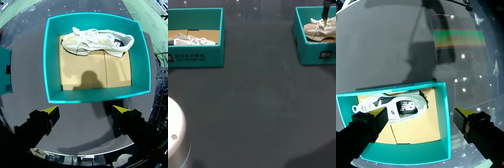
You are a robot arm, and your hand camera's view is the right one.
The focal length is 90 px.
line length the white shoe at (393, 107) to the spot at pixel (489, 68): 47.3 cm
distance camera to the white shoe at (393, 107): 26.6 cm
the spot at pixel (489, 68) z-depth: 37.5 cm
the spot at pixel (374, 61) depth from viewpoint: 35.8 cm
